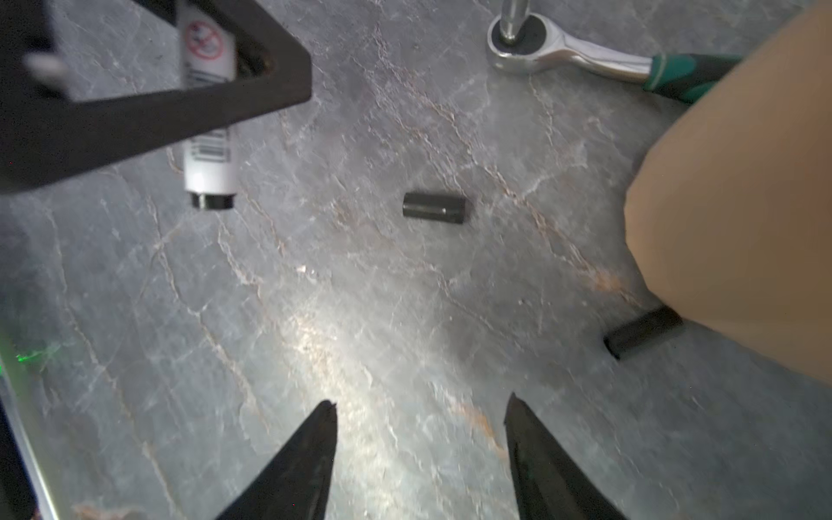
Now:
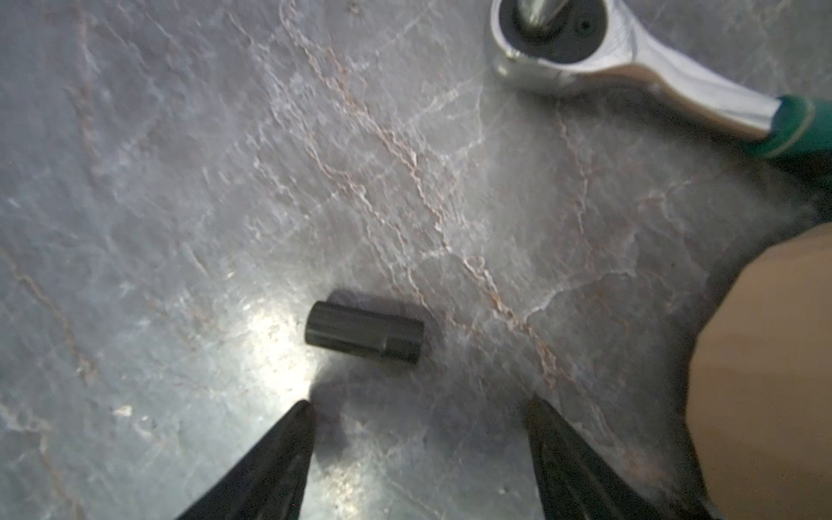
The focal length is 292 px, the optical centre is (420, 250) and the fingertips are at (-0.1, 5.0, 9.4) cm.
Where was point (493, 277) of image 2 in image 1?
[502, 175]
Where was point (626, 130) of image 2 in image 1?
[571, 87]
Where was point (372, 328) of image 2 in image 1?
[437, 202]
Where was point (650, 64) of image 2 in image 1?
[573, 49]
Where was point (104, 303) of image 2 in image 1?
[292, 210]
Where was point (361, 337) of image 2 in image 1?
[431, 208]
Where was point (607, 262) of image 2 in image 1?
[569, 160]
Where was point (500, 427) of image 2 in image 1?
[515, 262]
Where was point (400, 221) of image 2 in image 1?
[447, 150]
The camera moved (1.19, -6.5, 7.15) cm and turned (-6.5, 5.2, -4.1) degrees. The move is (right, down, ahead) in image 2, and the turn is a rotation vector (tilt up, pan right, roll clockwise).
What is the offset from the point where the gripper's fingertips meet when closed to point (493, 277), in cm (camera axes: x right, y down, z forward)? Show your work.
Match in image 1: (502, 175)
Lens distortion: small, but non-square pixels can throw off triangulation
Depth by eye ≈ 9.6 cm
Right of the camera = (x - centre x) * depth / focal length = (493 - 420) * 9.6 / 292 = 2.4 cm
Down from the camera = (y - centre y) * depth / focal length = (277 - 250) * 9.6 / 292 = 0.9 cm
Offset = (right, down, depth) - fingertips = (2.4, 0.9, 9.6) - (-0.1, 5.0, 9.4) = (2.5, -4.1, 0.2) cm
Would closing now pinch that exact spot? no
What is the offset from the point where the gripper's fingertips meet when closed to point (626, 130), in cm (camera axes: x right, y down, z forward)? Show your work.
Match in image 1: (571, 87)
Lens distortion: small, but non-square pixels can throw off triangulation
Depth by eye ≈ 9.5 cm
Right of the camera ≈ 6.7 cm
Down from the camera ≈ -3.7 cm
Offset = (right, down, depth) - fingertips = (6.7, -3.7, 9.5) - (-0.1, 5.0, 9.4) = (6.8, -8.7, 0.1) cm
Would closing now pinch that exact spot? no
